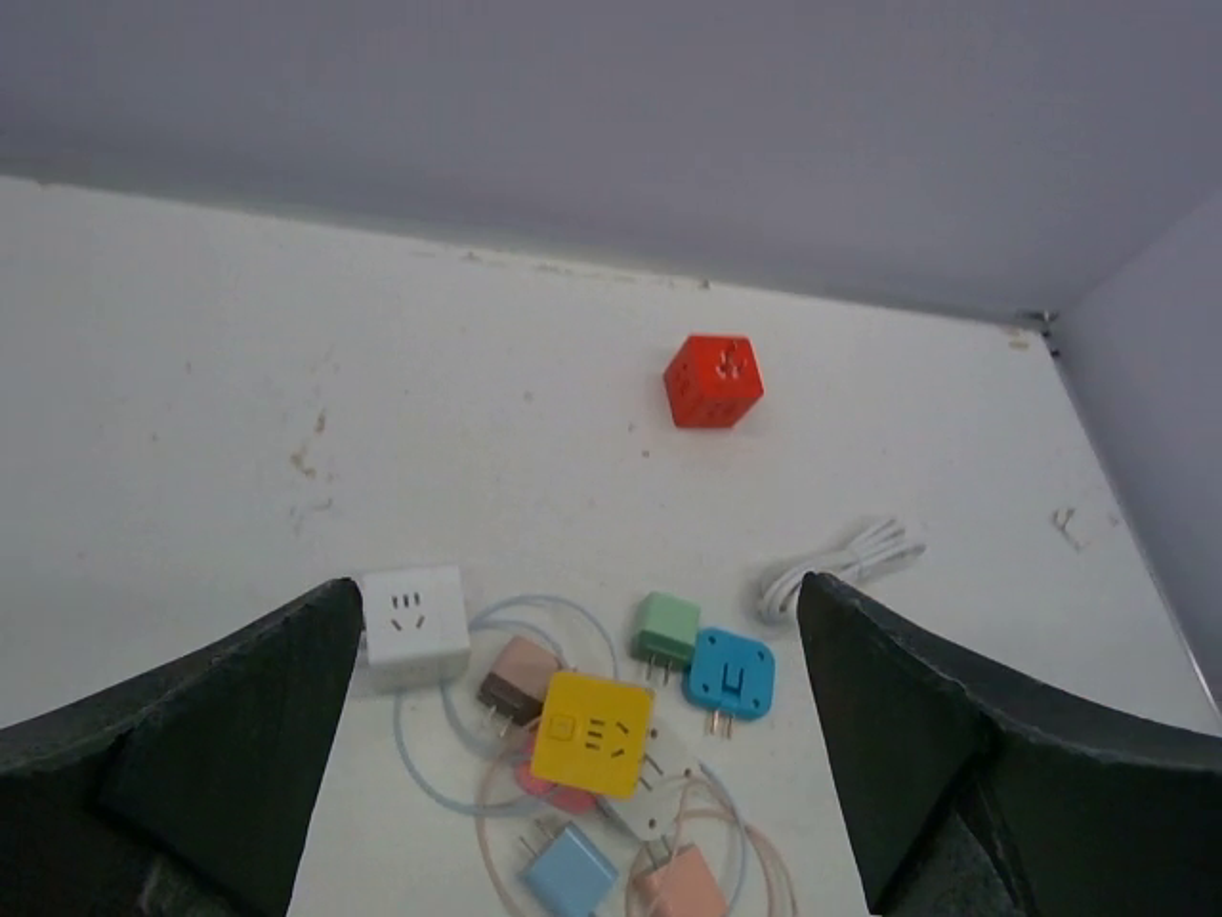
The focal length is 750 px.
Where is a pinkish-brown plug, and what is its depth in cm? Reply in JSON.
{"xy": [518, 681], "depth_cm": 47.5}
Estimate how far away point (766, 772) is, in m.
0.52
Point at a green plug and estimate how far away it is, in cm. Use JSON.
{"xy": [667, 627], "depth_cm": 52.4}
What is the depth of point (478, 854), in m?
0.44
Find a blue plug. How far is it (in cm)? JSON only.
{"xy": [732, 673], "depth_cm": 53.5}
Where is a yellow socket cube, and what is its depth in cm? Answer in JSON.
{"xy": [590, 732], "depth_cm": 41.0}
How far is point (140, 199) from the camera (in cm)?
59.1
